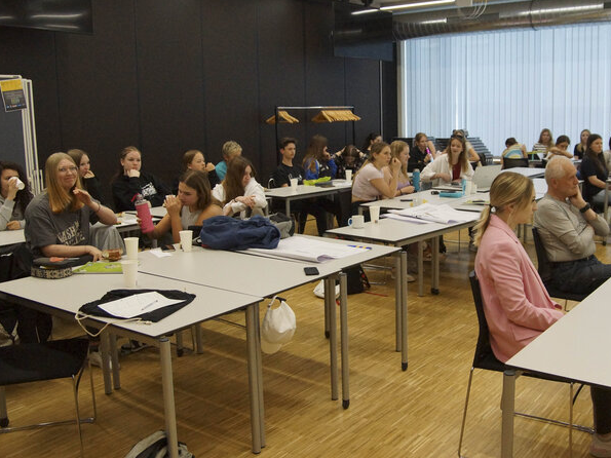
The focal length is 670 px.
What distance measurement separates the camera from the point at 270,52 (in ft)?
32.0

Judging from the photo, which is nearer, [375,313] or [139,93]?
[375,313]

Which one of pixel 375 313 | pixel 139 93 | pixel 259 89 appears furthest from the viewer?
pixel 259 89

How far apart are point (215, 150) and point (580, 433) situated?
6.81 metres

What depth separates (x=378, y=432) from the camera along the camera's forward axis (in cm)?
317

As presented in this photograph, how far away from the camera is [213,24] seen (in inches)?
352

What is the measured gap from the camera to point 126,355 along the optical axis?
14.2 feet

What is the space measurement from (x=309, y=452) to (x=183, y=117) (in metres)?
6.31

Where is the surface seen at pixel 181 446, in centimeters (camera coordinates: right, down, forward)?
(-52, 91, 284)

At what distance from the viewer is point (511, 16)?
10.2 m

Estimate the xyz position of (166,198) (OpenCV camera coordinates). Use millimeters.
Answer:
(-841, -184, 4105)

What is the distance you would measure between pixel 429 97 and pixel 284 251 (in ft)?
31.3

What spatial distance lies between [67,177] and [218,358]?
1.42m

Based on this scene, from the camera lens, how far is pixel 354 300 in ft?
17.8

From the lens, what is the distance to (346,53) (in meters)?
10.1

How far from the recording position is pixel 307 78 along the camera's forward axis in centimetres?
1038

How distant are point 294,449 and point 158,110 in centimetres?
609

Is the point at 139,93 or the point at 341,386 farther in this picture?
the point at 139,93

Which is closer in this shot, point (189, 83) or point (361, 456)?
point (361, 456)

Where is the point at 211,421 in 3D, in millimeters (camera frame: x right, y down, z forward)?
(-471, 963, 3364)

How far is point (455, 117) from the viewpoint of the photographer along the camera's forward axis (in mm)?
12322

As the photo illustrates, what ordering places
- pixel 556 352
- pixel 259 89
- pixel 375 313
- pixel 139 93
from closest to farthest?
pixel 556 352 → pixel 375 313 → pixel 139 93 → pixel 259 89

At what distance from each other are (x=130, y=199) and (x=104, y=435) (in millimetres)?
3177
